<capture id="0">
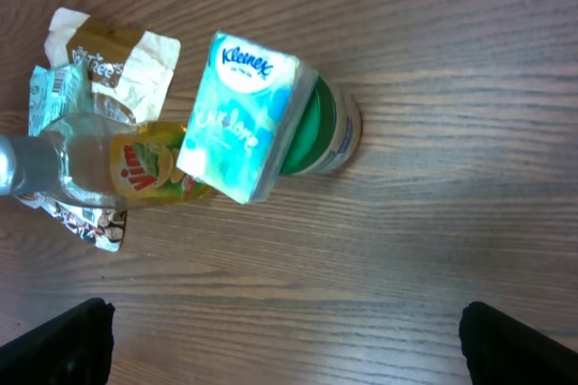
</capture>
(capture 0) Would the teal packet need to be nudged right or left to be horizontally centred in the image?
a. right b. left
a
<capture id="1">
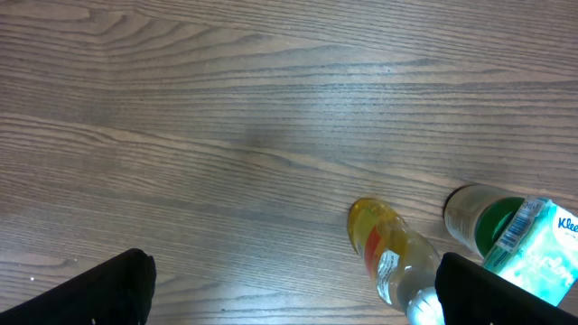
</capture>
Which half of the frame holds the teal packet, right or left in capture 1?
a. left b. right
b
